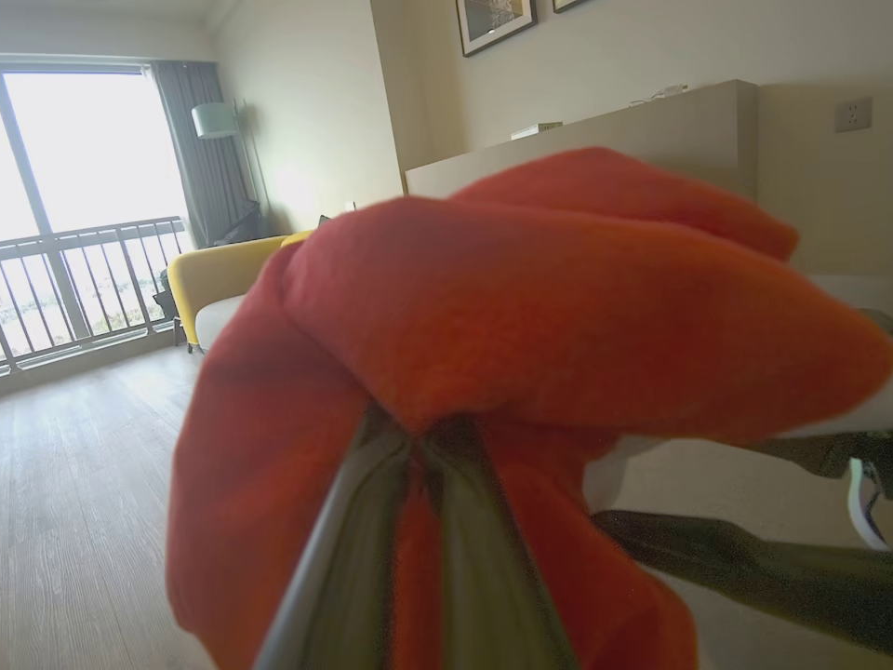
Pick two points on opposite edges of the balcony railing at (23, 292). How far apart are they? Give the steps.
Real size ≈ 74.2 cm
Endpoints: (14, 239), (36, 363)
Size in the image = √((36 − 14)² + (363 − 239)²) = 126 px
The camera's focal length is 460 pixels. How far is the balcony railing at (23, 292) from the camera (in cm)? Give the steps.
Depth = focal length × real size / size in the image = 460 × 74.2 / 126 = 270.9 cm
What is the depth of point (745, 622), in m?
0.335
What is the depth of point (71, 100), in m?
2.753
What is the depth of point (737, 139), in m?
1.211
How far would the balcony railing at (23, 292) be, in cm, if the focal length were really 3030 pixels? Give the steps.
Depth = focal length × real size / size in the image = 3030 × 74.2 / 126 = 1784.3 cm
